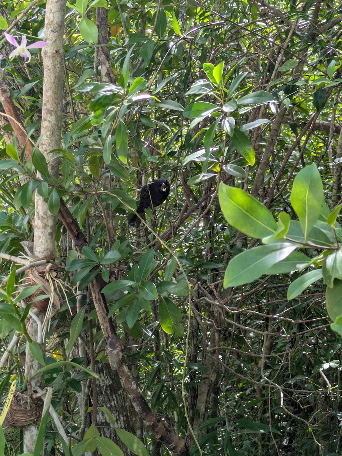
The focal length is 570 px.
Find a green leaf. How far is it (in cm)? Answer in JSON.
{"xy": [307, 197], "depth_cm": 81.1}
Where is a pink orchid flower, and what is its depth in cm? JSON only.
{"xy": [22, 47], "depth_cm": 130.2}
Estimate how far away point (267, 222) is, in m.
0.817
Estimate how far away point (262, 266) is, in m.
0.795
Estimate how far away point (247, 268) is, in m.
0.799
